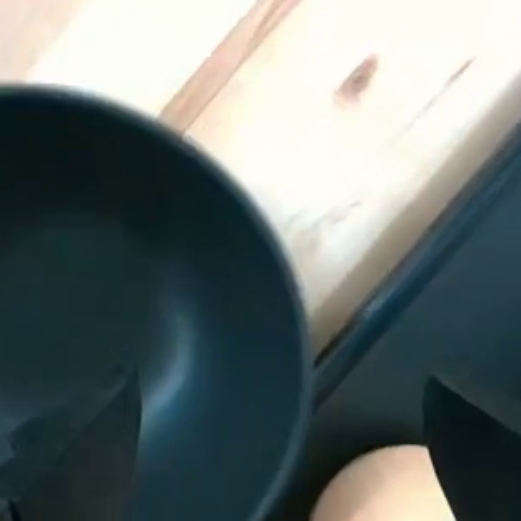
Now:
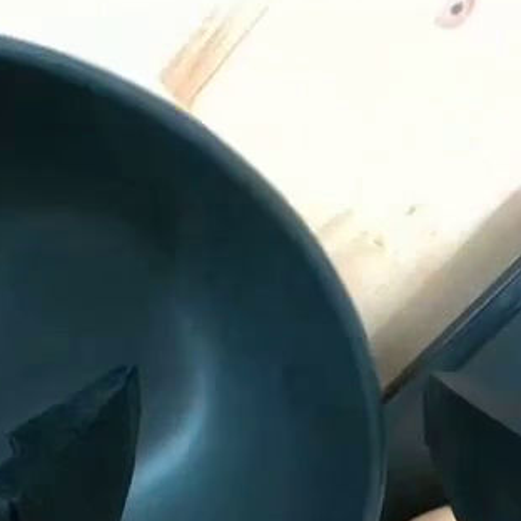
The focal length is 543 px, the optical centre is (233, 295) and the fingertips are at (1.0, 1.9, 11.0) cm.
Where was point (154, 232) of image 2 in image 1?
[146, 235]
